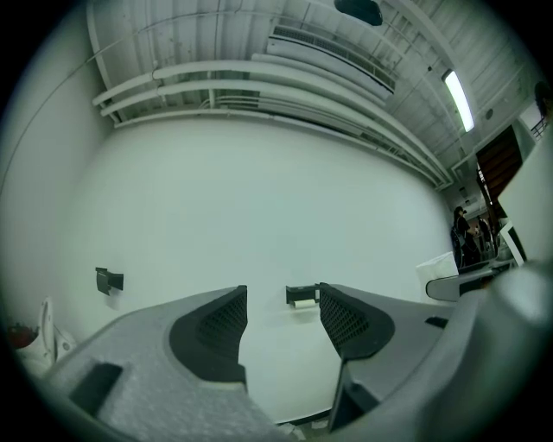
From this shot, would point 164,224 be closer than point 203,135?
Yes

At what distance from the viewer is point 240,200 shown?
81.8 centimetres

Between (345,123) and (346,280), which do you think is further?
(345,123)

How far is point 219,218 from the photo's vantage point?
751 millimetres

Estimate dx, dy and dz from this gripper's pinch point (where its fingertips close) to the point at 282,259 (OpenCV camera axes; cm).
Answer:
(1.7, 17.4, 64.1)

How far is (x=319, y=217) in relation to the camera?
35.58 inches

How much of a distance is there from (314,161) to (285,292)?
1.051m

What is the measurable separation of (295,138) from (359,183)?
29.70 inches

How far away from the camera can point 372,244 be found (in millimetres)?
954

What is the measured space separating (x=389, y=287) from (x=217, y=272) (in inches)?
53.89

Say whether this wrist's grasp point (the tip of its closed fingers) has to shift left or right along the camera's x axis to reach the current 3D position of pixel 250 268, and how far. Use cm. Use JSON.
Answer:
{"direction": "left", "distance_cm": 16.8}

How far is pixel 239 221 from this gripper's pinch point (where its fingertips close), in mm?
710

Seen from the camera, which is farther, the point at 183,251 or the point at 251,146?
the point at 251,146

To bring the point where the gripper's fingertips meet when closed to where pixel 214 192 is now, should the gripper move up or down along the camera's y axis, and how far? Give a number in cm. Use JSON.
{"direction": "up", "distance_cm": 23.9}

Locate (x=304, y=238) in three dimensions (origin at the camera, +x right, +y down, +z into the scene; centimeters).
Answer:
(16.7, 11.5, 82.7)

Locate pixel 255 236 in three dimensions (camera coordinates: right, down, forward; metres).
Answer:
(-0.139, 0.095, 0.764)

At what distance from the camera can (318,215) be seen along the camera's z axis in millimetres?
910

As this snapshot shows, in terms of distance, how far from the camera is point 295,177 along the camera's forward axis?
977 mm

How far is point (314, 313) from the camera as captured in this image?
26.60 inches

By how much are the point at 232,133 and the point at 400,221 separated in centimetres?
194.5

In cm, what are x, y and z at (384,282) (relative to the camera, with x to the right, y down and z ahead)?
(89.8, 52.8, 87.3)

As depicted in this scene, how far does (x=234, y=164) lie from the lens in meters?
0.900

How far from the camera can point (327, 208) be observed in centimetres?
95.0

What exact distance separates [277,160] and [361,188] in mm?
841

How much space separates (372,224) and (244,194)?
1099 millimetres
